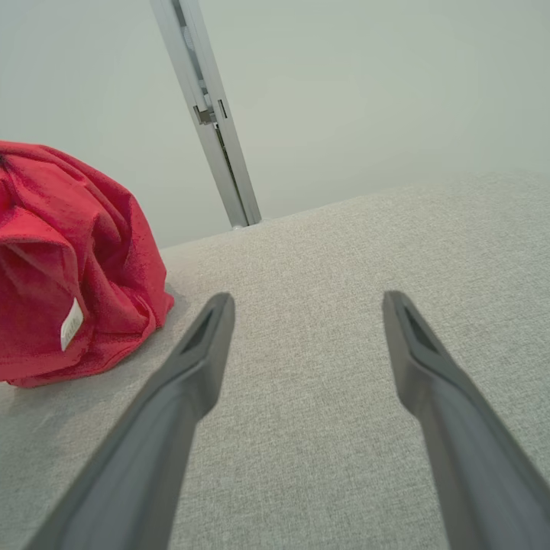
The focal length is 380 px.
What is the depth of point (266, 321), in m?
0.315
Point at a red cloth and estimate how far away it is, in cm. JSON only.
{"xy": [52, 224], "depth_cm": 25.0}
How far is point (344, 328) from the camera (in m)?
0.291
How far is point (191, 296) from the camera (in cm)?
37.5
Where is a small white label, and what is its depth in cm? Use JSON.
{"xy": [76, 318], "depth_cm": 26.6}
